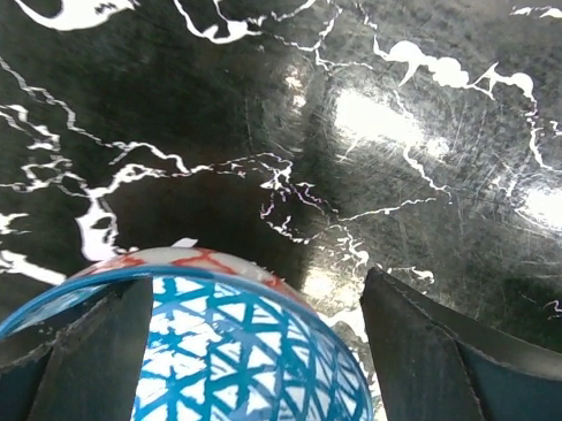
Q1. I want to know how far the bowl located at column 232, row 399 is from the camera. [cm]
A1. Roughly 18.8 centimeters.

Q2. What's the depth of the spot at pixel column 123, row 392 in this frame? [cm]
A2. Its depth is about 11.8 centimeters.

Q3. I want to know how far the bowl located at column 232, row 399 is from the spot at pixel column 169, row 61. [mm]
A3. Around 136 millimeters.

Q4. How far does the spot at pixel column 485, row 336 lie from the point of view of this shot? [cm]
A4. It's roughly 9.0 centimeters from the lens.

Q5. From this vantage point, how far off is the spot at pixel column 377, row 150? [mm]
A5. 161 millimeters from the camera.

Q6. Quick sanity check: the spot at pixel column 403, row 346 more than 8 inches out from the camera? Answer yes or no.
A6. no

